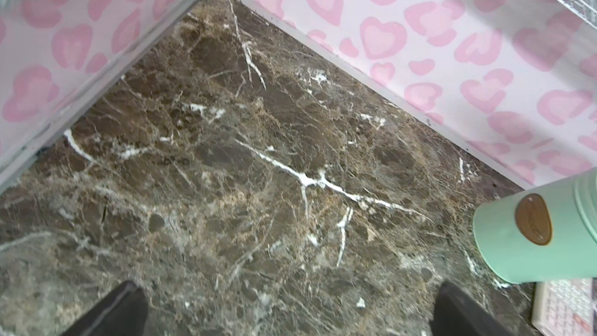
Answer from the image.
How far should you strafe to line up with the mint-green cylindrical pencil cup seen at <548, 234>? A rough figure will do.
Taken left-right from the claw, the mint-green cylindrical pencil cup seen at <548, 234> is located 30 cm to the right.

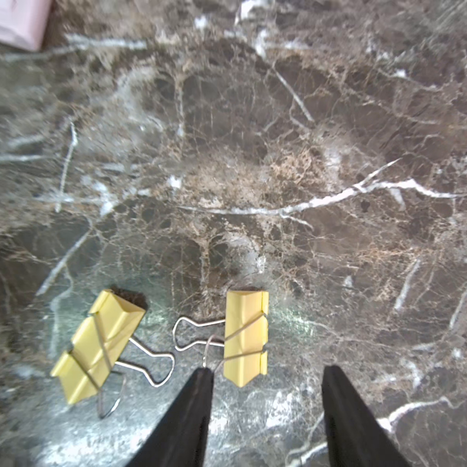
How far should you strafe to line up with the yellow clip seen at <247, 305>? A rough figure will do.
Taken left-right from the claw, the yellow clip seen at <247, 305> is located 1 cm to the left.

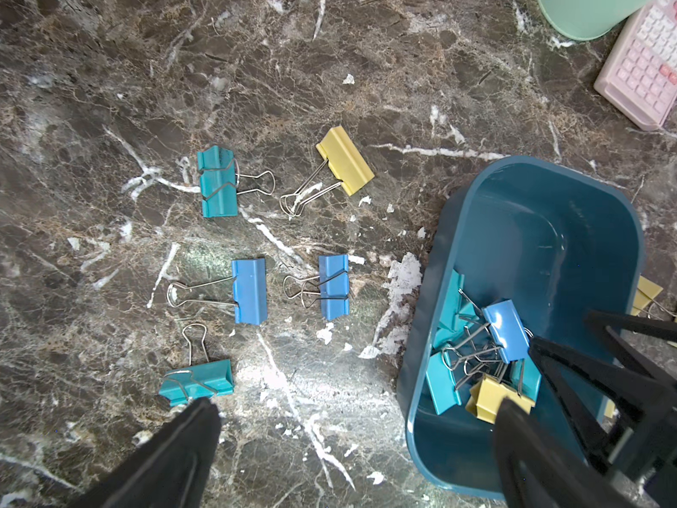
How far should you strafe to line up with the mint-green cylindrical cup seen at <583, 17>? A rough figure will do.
Taken left-right from the claw, the mint-green cylindrical cup seen at <583, 17> is located 22 cm to the right.

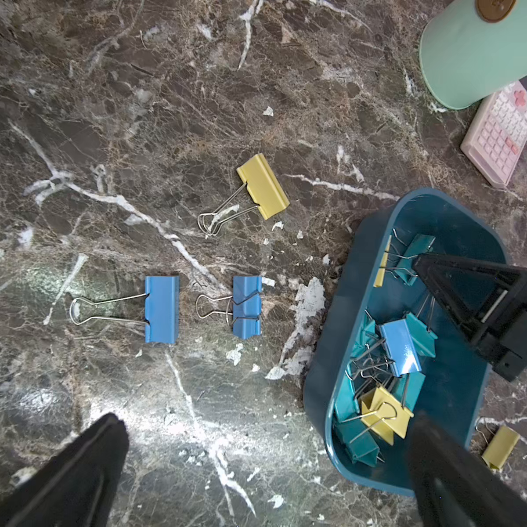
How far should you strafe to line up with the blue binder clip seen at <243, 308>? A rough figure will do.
Taken left-right from the claw, the blue binder clip seen at <243, 308> is located 2 cm to the left.

